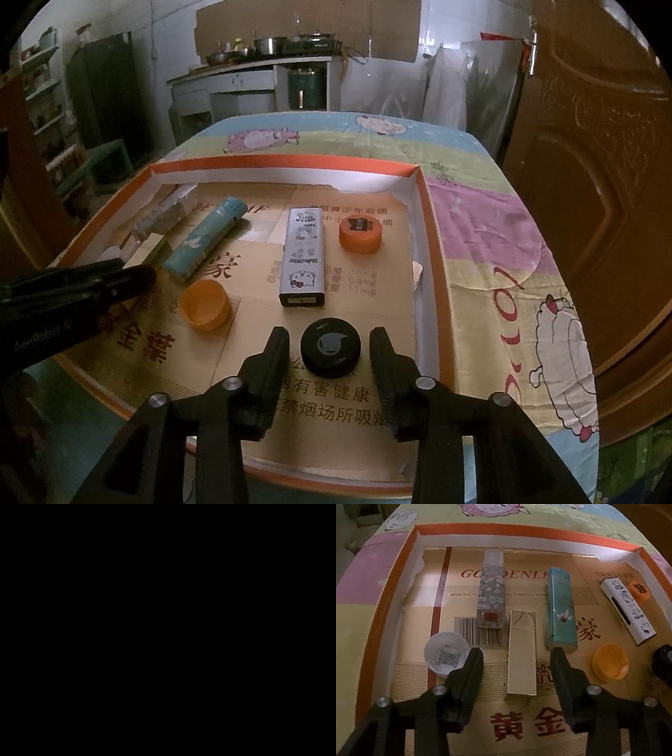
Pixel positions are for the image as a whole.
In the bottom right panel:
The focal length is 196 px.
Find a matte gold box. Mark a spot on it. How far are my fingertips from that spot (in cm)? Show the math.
Where the fingertips would meet: pixel (517, 653), depth ≈ 13.1 cm
Matte gold box: pixel (522, 654), depth ≈ 11.9 cm
Ahead = object depth - fingertip depth = 11.9 - 13.1 = -1.2 cm
Right of the fingertips ≈ 0.3 cm
Down from the fingertips ≈ -0.3 cm
Total distance = sqrt(ahead^2 + right^2 + down^2) = sqrt((-1.2)^2 + 0.3^2 + (-0.3)^2) = 1.3 cm
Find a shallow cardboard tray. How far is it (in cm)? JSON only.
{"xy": [406, 577], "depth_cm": 15.9}
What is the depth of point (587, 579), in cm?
20.8
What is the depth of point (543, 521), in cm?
29.6
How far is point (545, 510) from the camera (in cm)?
32.9
